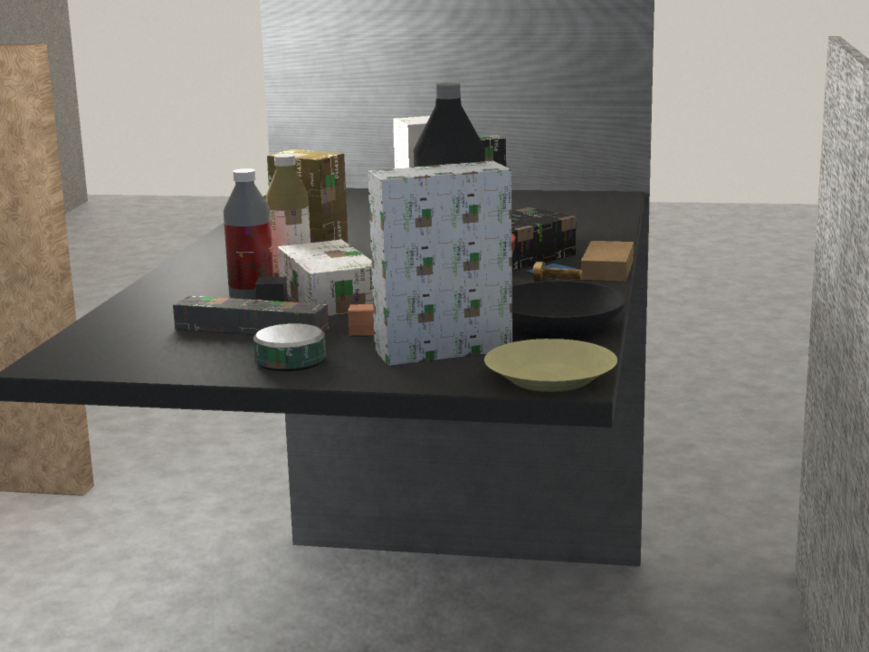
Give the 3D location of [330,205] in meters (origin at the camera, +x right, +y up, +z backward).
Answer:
(-0.155, 0.180, -1.971)

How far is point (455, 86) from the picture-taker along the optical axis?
5.196 feet

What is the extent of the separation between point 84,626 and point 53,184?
988 mm

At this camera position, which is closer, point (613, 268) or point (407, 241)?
point (407, 241)

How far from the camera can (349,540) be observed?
111.77 inches

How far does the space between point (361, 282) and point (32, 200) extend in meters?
1.436

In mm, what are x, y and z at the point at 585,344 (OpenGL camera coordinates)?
(176, -22, -1546)

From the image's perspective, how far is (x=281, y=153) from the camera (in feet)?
6.546

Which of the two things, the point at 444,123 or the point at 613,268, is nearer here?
the point at 444,123

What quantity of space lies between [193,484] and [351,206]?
1.056 meters

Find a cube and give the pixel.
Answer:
(272, 289)

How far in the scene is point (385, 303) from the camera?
5.043 feet

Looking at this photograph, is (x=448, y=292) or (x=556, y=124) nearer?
(x=448, y=292)

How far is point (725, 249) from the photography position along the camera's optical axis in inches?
208.80

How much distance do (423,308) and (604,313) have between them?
8.96 inches

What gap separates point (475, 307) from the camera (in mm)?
1569

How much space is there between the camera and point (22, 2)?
5.774m

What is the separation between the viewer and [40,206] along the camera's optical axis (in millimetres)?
2938
